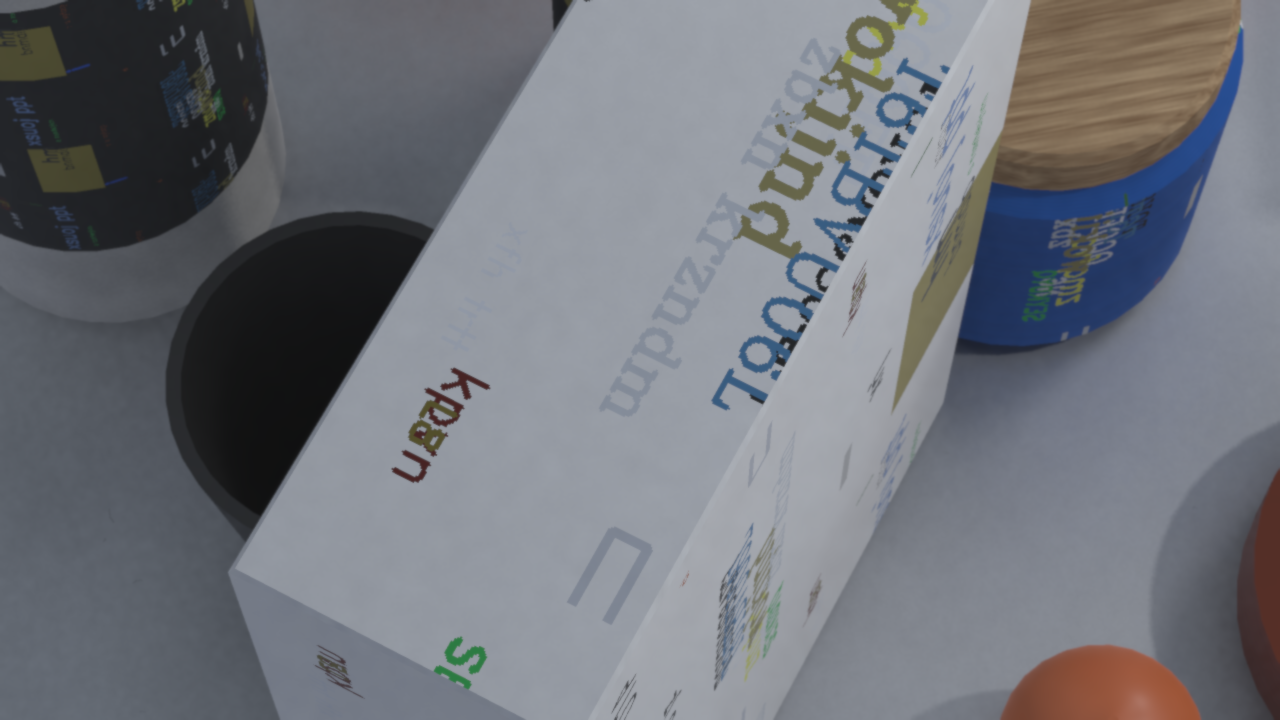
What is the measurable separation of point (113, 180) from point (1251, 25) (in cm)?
26.6

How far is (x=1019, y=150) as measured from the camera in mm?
699

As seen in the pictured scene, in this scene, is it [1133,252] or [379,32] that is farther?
[379,32]

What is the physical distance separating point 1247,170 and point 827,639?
0.479 feet

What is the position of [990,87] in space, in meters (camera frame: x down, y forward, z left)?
(-0.046, 0.605, -0.059)

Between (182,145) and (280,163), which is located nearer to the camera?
(182,145)

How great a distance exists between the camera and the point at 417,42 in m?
0.813

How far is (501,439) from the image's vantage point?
0.533m

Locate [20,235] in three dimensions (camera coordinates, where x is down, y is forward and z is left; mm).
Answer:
(-26, 748, 130)

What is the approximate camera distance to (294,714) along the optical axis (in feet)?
1.939

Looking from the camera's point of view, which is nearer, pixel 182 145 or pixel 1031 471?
pixel 182 145

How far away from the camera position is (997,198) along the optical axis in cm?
71.5

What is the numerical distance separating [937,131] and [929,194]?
28 mm

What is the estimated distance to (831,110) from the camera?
1.812 ft

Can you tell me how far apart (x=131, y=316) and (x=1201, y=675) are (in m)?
0.245

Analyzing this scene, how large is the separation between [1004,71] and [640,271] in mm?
101

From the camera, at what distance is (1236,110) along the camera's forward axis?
2.645 feet

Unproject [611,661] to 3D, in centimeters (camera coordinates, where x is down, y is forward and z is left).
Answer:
(4.4, 52.0, 0.4)

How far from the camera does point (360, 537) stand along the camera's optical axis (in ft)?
1.729

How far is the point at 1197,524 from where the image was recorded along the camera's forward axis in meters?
0.770

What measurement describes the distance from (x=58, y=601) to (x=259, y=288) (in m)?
0.100
